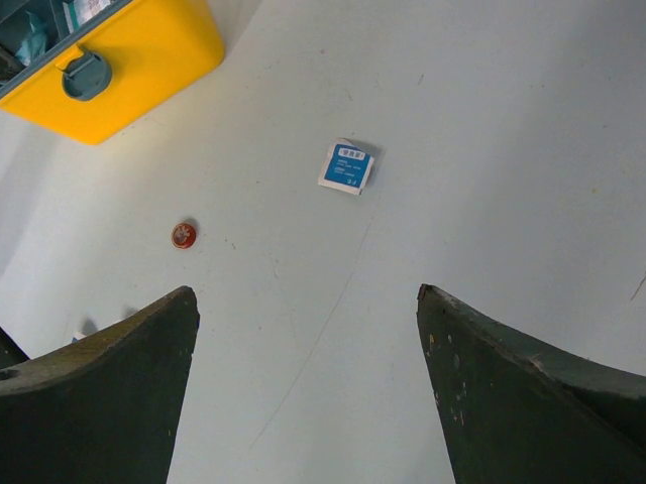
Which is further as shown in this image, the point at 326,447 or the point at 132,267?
the point at 132,267

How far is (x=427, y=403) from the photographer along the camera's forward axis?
0.350 metres

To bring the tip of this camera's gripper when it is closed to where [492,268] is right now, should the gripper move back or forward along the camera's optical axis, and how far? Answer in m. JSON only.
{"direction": "forward", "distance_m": 0.202}

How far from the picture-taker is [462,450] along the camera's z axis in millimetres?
108

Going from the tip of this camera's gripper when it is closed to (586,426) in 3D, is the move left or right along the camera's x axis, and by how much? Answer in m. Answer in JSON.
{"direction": "right", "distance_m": 0.042}

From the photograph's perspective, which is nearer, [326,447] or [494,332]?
[494,332]

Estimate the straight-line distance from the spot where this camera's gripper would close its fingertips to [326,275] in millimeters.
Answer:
244

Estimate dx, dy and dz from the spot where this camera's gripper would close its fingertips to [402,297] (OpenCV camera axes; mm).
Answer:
(72, 30, 220)

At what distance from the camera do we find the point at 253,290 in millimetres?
412

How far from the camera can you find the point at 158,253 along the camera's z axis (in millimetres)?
452

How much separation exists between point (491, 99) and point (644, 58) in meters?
0.113

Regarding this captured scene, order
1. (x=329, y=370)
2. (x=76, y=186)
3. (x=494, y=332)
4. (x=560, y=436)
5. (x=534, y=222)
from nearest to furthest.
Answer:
1. (x=560, y=436)
2. (x=494, y=332)
3. (x=534, y=222)
4. (x=329, y=370)
5. (x=76, y=186)

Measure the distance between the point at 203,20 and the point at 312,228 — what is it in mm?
225

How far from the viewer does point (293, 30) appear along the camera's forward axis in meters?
0.445

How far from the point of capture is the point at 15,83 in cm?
36.6

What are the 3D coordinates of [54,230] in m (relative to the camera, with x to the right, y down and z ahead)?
(-0.321, -0.014, 0.504)

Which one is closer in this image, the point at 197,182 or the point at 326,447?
the point at 326,447

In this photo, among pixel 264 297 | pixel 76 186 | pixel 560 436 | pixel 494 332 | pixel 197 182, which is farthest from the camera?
pixel 76 186

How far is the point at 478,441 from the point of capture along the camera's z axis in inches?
3.86

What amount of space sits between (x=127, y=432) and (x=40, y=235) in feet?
1.699

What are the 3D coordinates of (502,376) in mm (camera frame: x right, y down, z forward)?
(35, 27, 86)

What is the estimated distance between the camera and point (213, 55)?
445 millimetres

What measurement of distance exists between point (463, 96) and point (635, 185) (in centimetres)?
14.9

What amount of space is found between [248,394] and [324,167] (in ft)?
0.726

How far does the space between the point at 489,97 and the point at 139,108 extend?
0.351 meters

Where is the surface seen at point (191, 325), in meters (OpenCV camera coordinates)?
(-0.043, 0.027, 0.139)

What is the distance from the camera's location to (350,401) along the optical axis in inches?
14.49
